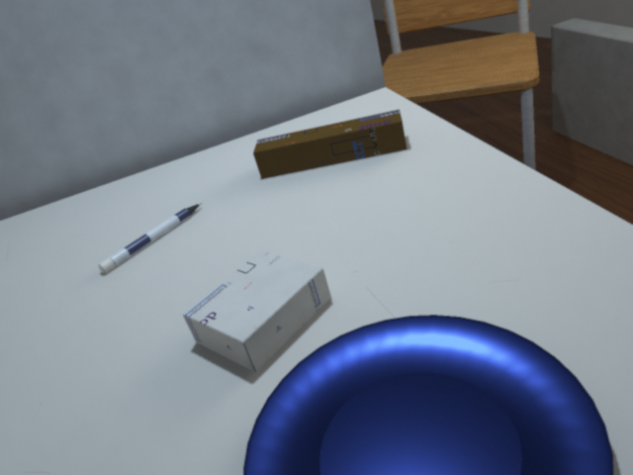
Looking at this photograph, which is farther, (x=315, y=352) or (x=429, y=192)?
(x=429, y=192)

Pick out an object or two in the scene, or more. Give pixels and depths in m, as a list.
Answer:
- marker [146,238]: 0.641 m

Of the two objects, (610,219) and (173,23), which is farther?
(173,23)

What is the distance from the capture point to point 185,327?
498 millimetres

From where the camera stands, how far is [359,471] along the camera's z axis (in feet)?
1.083

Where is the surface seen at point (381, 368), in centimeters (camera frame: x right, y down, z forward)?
(4.6, 9.3, 39.0)

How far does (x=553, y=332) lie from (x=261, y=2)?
654 mm

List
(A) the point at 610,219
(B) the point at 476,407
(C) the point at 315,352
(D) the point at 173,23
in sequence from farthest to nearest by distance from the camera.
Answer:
(D) the point at 173,23
(A) the point at 610,219
(C) the point at 315,352
(B) the point at 476,407

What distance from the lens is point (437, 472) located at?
1.042 feet

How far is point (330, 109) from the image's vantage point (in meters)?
0.885

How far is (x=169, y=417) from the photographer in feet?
1.346

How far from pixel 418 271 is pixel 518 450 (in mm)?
192

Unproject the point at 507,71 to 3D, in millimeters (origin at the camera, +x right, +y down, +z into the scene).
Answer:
(482, -417, 1389)

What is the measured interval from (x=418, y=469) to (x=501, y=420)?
0.197 feet

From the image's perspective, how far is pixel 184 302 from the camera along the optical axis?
0.531 m

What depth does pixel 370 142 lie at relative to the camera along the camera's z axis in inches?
27.12

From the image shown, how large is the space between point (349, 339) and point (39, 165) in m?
0.645

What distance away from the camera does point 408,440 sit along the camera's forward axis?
34.0 centimetres
